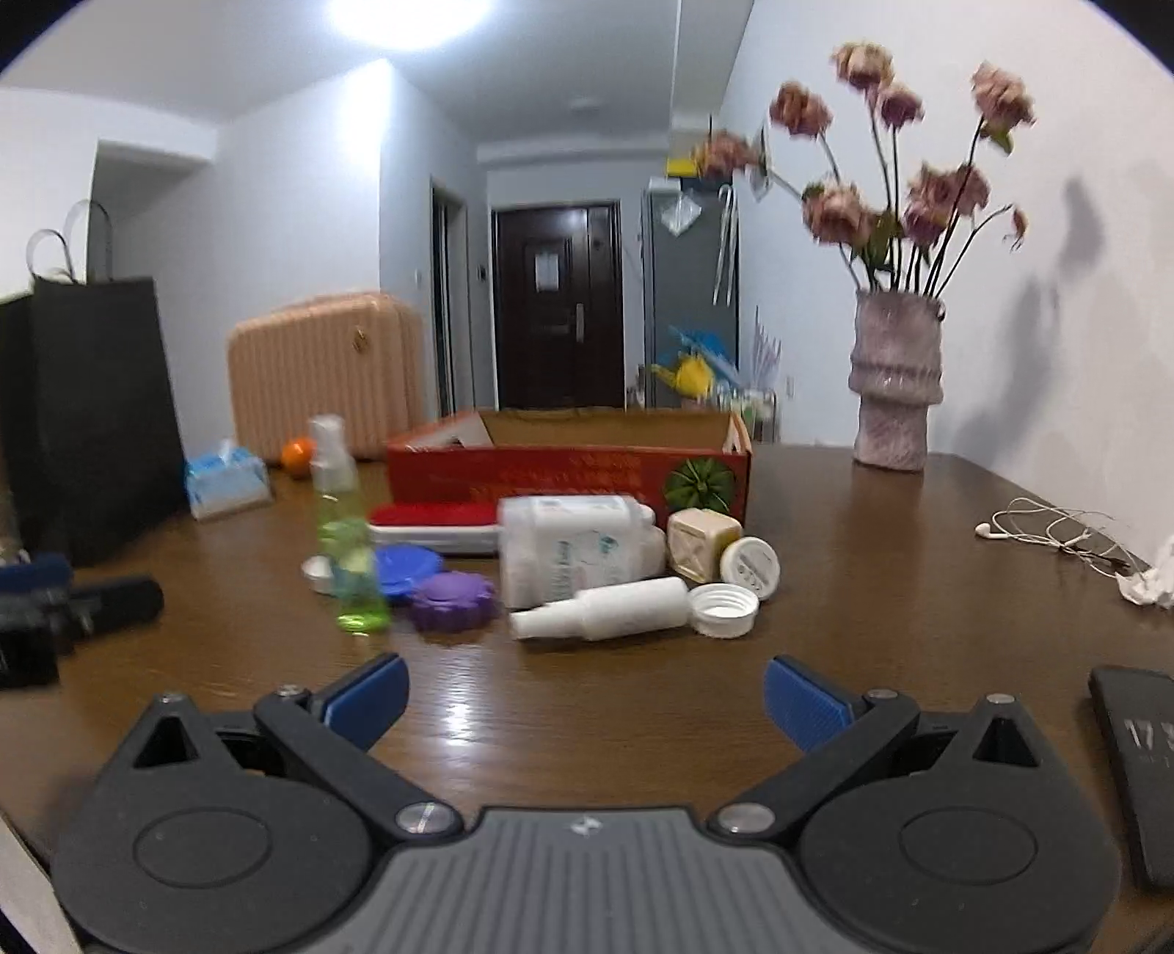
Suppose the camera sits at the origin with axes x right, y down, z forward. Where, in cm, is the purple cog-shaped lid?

(-8.2, 4.4, 31.5)

